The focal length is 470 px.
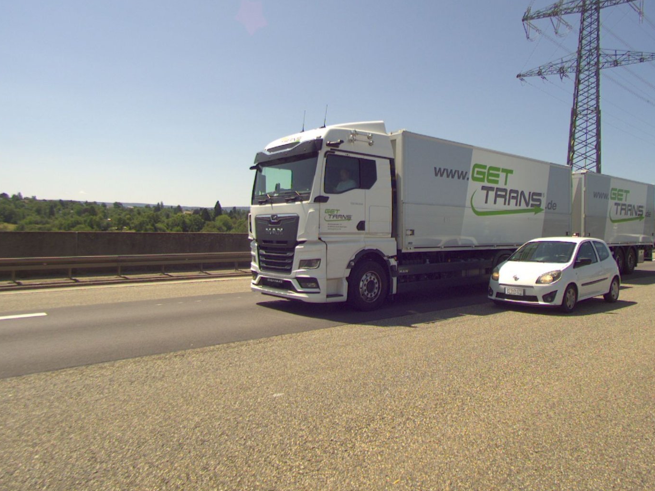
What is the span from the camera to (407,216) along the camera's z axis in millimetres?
9953

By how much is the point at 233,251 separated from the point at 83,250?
458 centimetres

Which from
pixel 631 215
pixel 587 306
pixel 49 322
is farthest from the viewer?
pixel 631 215

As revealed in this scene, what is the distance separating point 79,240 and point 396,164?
10076 millimetres

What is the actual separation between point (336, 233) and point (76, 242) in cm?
958

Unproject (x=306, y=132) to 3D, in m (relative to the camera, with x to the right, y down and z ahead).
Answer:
(-0.41, -2.15, 9.34)

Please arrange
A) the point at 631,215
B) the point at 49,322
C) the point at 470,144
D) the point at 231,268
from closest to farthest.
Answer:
the point at 49,322 → the point at 470,144 → the point at 231,268 → the point at 631,215

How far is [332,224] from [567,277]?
15.3ft

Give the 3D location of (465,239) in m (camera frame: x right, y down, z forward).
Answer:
(3.33, -0.15, 11.36)

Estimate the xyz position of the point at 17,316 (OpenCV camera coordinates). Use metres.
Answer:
(-5.45, 1.20, 8.42)

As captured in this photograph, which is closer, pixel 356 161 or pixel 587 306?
pixel 356 161

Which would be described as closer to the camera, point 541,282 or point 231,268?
point 541,282

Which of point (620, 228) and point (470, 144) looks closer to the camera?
point (470, 144)

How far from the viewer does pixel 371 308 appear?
30.7 feet

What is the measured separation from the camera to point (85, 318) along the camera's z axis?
8.29 meters

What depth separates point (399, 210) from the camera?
992 centimetres

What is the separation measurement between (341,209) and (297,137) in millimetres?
1748

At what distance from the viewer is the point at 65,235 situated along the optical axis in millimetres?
14189

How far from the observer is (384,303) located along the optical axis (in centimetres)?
1028

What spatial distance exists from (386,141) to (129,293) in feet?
23.4

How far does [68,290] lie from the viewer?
39.6 feet

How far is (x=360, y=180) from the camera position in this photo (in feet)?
31.1

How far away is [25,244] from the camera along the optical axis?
1357cm
